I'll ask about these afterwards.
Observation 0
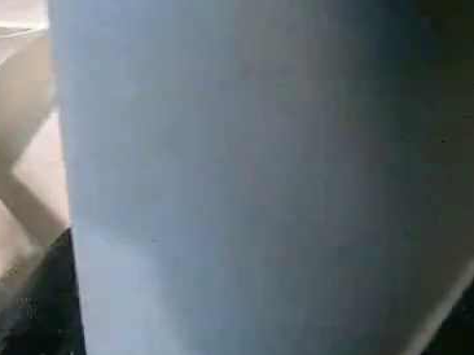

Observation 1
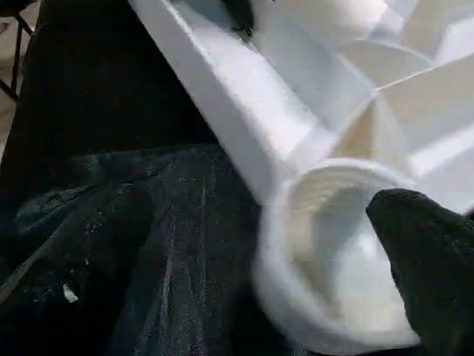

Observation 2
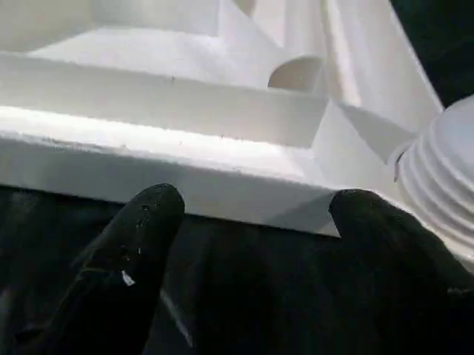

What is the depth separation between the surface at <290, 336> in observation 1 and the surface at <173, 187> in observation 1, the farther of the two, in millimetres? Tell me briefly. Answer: Depth difference is 32 mm.
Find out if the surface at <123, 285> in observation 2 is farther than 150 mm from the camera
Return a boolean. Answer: false
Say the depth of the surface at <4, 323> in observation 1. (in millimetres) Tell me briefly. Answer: I'd estimate 58 mm.
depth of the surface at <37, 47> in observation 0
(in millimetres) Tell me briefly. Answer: It's roughly 279 mm from the lens.
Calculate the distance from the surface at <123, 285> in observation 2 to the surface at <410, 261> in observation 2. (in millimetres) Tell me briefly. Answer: It comes to 68 mm.
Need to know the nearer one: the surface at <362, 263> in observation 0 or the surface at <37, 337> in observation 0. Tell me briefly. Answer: The surface at <362, 263> in observation 0 is closer to the camera.
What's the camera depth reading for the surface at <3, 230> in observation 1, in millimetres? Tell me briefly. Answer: Depth: 132 mm.
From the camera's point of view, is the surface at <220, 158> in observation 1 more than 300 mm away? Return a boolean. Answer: false
